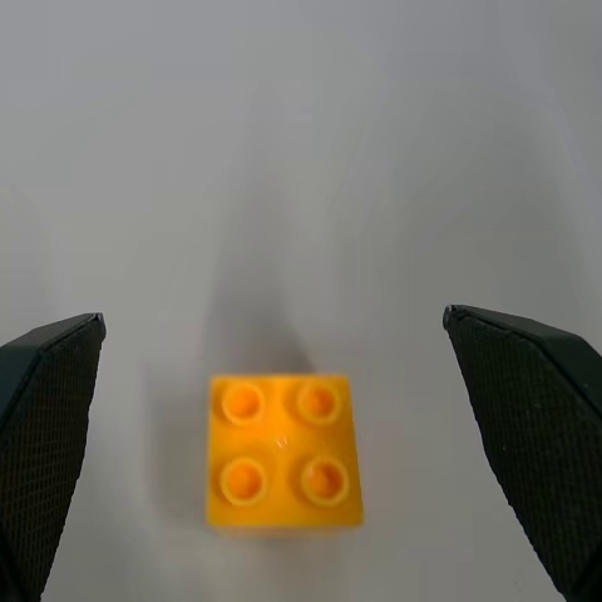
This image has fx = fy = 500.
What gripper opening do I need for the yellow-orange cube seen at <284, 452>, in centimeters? It measures about 3.4 cm.
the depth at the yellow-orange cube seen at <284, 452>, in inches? Somewhere near 4.5 in.
